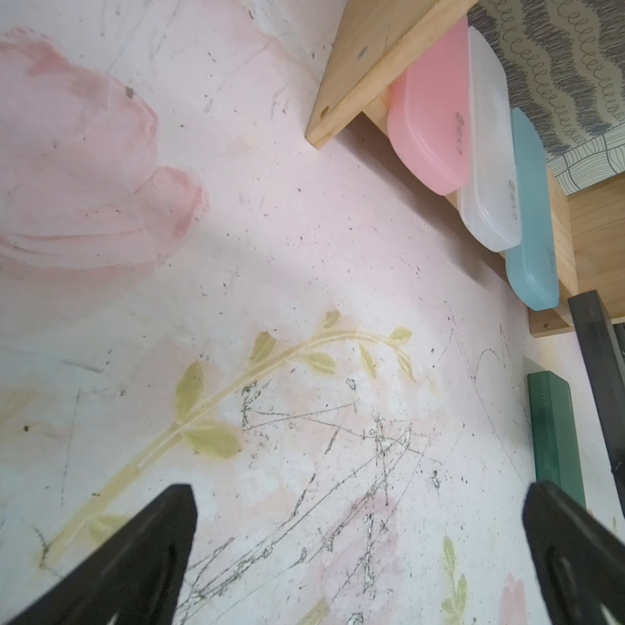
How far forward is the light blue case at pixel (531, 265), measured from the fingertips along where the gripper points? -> 9.0 in.
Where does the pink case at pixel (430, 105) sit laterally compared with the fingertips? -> Right 1.9 in.
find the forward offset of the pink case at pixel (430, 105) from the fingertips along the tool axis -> 8.3 in.
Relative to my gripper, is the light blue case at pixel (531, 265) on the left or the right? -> Right.
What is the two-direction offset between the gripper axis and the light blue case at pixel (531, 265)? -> Right 5.9 in, down 0.9 in.
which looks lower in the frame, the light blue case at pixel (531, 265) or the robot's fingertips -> The robot's fingertips.
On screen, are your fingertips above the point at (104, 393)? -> No.
